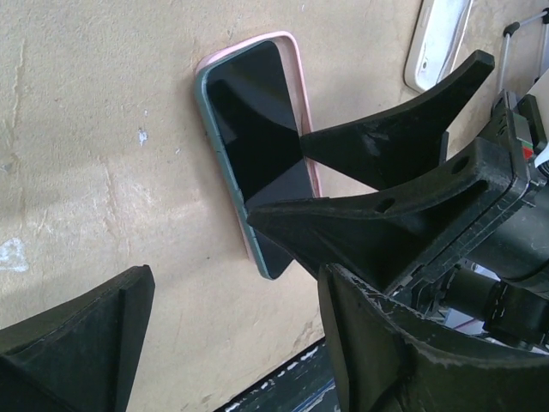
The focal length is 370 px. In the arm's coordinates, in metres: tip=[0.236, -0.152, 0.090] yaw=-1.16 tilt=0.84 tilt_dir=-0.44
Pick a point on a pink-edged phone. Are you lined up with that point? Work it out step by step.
Pink-edged phone: pixel (251, 99)
Spot straight below the gripper: (146, 217)
Gap right in the image ≈ 0.065 m
Gap up in the image ≈ 0.064 m
Image right, in the arm's axes = (cos(yaw), sin(yaw)) = (cos(-1.16), sin(-1.16)) = (0.399, -0.917)
Image up, in the arm's axes = (-sin(yaw), cos(yaw)) = (0.917, 0.399)
Move = gap right × image right + gap up × image up = 0.065 × (0.399, -0.917) + 0.064 × (0.917, 0.399) = (0.085, -0.034) m
New position = tip + move = (0.236, -0.152) + (0.085, -0.034) = (0.321, -0.186) m
Distance to move = √(0.085² + (-0.034)²) = 0.092 m
Lined up (within 0.02 m)? 0.092 ≥ 0.02, so no
